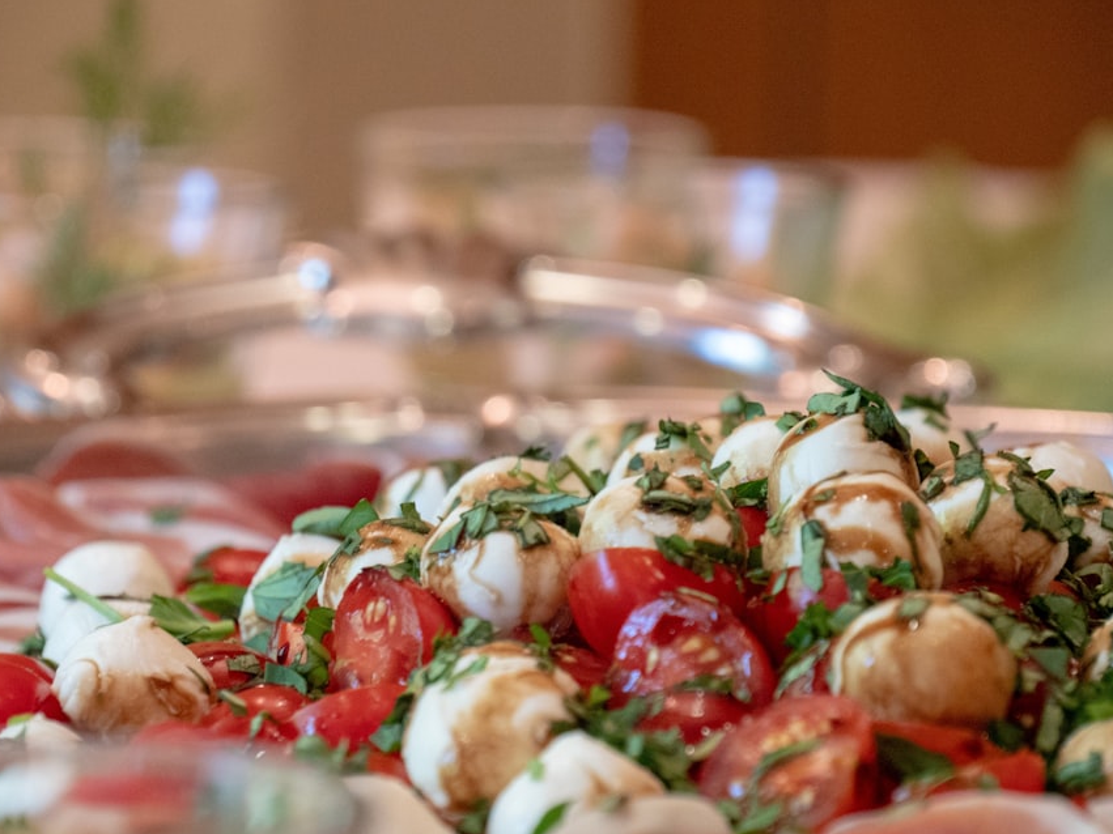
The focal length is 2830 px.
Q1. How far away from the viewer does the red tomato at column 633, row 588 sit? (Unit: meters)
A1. 0.394 meters

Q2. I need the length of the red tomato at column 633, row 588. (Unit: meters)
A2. 0.024 meters

